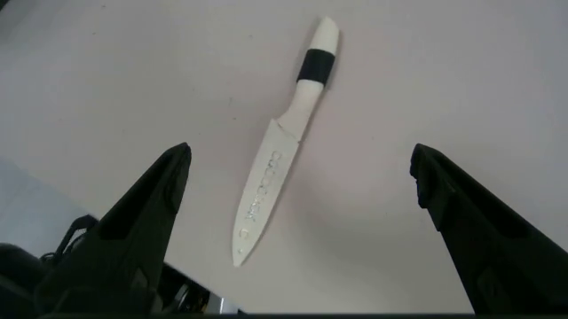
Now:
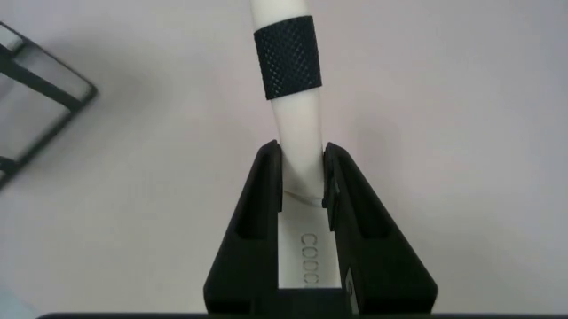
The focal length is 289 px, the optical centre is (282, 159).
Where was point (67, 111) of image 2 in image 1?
out of view
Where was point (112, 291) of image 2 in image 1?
[87, 150]
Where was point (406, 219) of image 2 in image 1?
[371, 76]
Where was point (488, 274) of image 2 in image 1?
[443, 126]
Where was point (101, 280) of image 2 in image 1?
[75, 141]
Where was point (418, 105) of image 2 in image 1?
out of view
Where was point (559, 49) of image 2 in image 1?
out of view
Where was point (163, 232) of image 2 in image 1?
[130, 95]
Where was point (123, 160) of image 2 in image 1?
[81, 24]
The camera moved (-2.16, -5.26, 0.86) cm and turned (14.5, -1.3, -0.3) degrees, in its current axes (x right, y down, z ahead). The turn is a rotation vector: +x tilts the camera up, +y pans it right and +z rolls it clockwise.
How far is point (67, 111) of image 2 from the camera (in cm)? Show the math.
Match in image 1: out of view, so can't triangulate
Depth ≈ 27.8 cm
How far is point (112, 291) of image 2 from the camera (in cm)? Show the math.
Match in image 1: (87, 150)
Lens distortion: small
With the camera's turn undone = (87, 150) rotated by (-14.5, 1.3, 0.3) degrees = (92, 223)
Parallax in y = 223 − 291 = -68 px
Pixels from centre = 223 − 159 = 64 px
Depth = (focal length × move down − pixels from centre × move ahead) ÷ parallax = (289 × (-5.26) − 64 × 0.86) ÷ (-68) = (-1520.14 − 55.04) ÷ (-68) = -1575.18 ÷ (-68) = 23.2 cm
